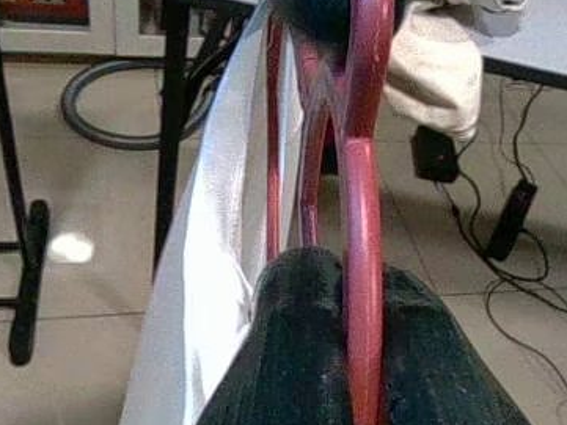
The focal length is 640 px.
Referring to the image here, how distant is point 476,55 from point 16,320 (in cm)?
87.3

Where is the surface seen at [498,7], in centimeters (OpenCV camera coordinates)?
(24.4, -23.3, 71.7)

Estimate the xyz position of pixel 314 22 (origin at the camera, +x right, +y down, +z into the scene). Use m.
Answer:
(0.004, -0.026, 0.086)

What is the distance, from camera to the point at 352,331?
6.8 cm

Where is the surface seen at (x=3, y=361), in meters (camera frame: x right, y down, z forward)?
(-0.481, 0.257, 1.087)

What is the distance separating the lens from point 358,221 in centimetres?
6.9

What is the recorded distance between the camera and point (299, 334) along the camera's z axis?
0.068 m

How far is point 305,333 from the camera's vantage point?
0.068 meters

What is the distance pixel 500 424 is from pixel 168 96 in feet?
2.648

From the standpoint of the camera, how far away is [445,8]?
0.747 m

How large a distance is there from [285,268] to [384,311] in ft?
0.046

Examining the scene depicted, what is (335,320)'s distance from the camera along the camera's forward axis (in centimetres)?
7.0

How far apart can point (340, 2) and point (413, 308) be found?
4.1 cm

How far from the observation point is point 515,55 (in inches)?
28.11

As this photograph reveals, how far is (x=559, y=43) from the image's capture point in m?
0.739

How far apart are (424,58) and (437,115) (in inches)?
2.46

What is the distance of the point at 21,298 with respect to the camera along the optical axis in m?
1.142
